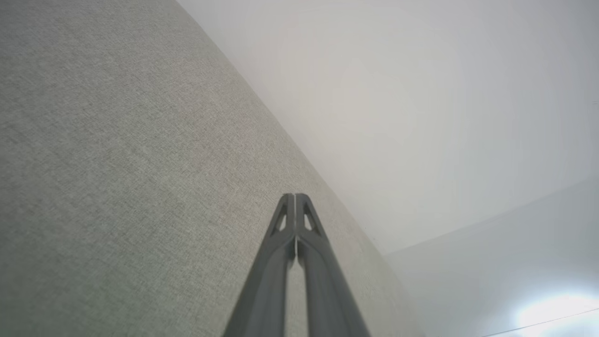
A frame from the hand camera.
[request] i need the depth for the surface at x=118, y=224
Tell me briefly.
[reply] 5.5 inches or so.
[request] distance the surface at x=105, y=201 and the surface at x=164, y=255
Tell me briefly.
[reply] About 2.0 inches apart.
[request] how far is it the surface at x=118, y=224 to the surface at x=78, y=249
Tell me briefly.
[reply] I'd say 0.9 inches.
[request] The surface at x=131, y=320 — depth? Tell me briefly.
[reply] I'd estimate 4.9 inches.
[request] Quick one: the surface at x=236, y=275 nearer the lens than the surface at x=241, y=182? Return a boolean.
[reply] True
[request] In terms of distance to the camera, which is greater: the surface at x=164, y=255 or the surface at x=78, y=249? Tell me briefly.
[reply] Looks like the surface at x=164, y=255.
